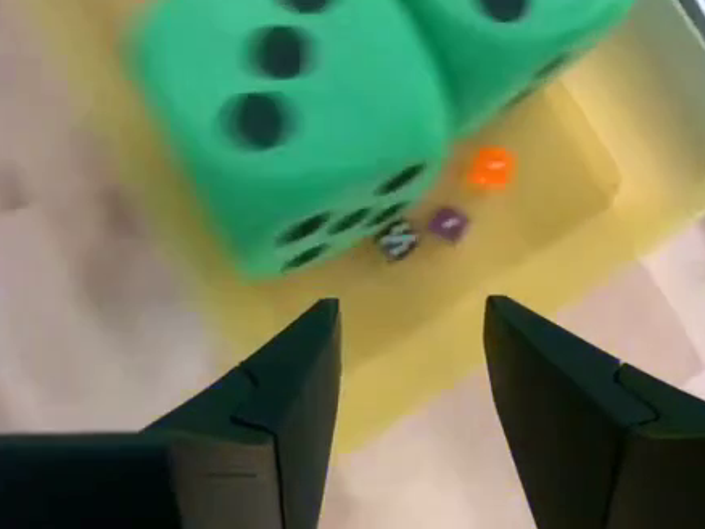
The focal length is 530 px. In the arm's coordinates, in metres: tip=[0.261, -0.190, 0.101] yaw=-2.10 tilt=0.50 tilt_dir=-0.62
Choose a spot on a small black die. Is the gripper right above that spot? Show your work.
Small black die: pixel (399, 238)
Where the gripper would land: (385, 321)
Error right in the image ~ 0.006 m
Error up in the image ~ 0.035 m
Image right, in the arm's axes = (cos(yaw), sin(yaw)) = (cos(-2.10), sin(-2.10)) = (-0.505, -0.863)
Image up, in the arm's axes = (-sin(yaw), cos(yaw)) = (0.863, -0.505)
Move = error right * image right + error up * image up = 0.006 * (-0.505, -0.863) + 0.035 * (0.863, -0.505) = (0.027, -0.023) m
Target = tip + move = (0.261, -0.190) + (0.027, -0.023) = (0.288, -0.213) m
Length of the move = sqrt(0.027**2 + (-0.023)**2) = 0.035 m
Lined up (within 0.02 m)? 0.035 >= 0.02, so no
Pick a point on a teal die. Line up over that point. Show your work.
Teal die: pixel (285, 69)
Where the gripper would land: (385, 321)
Error right in the image ~ -0.034 m
Error up in the image ~ 0.067 m
Image right, in the arm's axes = (cos(yaw), sin(yaw)) = (cos(-2.10), sin(-2.10)) = (-0.505, -0.863)
Image up, in the arm's axes = (-sin(yaw), cos(yaw)) = (0.863, -0.505)
Move = error right * image right + error up * image up = -0.034 * (-0.505, -0.863) + 0.067 * (0.863, -0.505) = (0.075, -0.004) m
Target = tip + move = (0.261, -0.190) + (0.075, -0.004) = (0.336, -0.194) m
Length of the move = sqrt(0.075**2 + (-0.004)**2) = 0.075 m
Already lined up (within 0.02 m)? 0.075 >= 0.02, so no
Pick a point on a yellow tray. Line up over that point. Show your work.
Yellow tray: pixel (631, 139)
Where the gripper would land: (385, 321)
Error right in the image ~ 0.113 m
Error up in the image ~ 0.082 m
Image right, in the arm's axes = (cos(yaw), sin(yaw)) = (cos(-2.10), sin(-2.10)) = (-0.505, -0.863)
Image up, in the arm's axes = (-sin(yaw), cos(yaw)) = (0.863, -0.505)
Move = error right * image right + error up * image up = 0.113 * (-0.505, -0.863) + 0.082 * (0.863, -0.505) = (0.014, -0.139) m
Target = tip + move = (0.261, -0.190) + (0.014, -0.139) = (0.275, -0.329) m
Length of the move = sqrt(0.014**2 + (-0.139)**2) = 0.140 m
Already lined up (within 0.02 m)? 0.140 >= 0.02, so no
